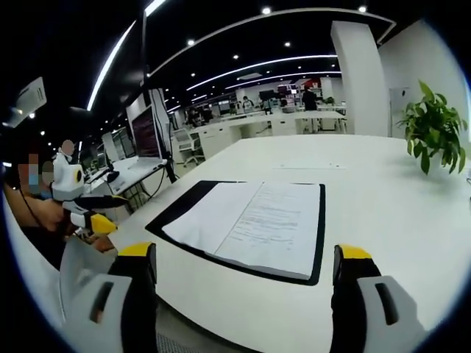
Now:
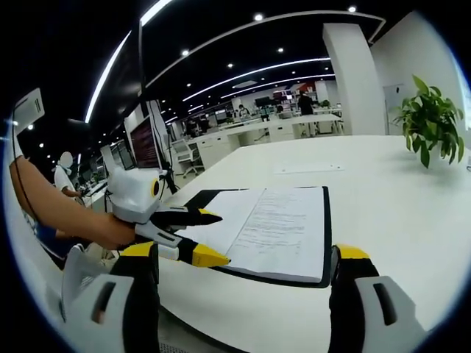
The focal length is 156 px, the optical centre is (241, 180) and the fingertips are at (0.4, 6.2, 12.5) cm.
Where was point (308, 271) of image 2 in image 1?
[298, 268]
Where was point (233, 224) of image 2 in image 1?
[229, 216]
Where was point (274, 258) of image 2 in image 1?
[267, 252]
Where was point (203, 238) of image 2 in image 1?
[198, 228]
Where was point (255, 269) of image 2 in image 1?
[247, 262]
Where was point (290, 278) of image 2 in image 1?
[280, 273]
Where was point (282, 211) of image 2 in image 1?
[278, 206]
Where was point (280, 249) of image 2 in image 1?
[273, 244]
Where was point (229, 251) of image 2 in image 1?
[223, 242]
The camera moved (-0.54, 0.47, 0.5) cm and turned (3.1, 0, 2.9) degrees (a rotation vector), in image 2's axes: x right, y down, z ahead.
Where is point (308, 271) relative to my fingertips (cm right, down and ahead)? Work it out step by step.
In image 1: (298, 268)
Lens distortion: too large to triangulate
Depth by eye ≈ 19.9 cm
Right of the camera ≈ 10.7 cm
Down from the camera ≈ 14.5 cm
Offset = (right, down, depth) - fingertips = (10.7, 14.5, 19.9) - (0.4, 6.2, 12.5) = (10.3, 8.3, 7.4) cm
Would the fingertips close on that exact spot? no
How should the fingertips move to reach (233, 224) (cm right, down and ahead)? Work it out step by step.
In image 1: (229, 216)
Lens distortion: small
With the camera's turn undone = (229, 216) rotated by (-3.1, 0, -2.9) degrees = (231, 226)
Disparity in x = 231 - 233 = -2 px, too small to triangulate
Depth by eye ≈ 37.5 cm
Right of the camera ≈ -1.9 cm
Down from the camera ≈ 11.0 cm
Offset = (right, down, depth) - fingertips = (-1.9, 11.0, 37.5) - (0.4, 6.2, 12.5) = (-2.3, 4.8, 25.0) cm
Would the fingertips close on that exact spot? no
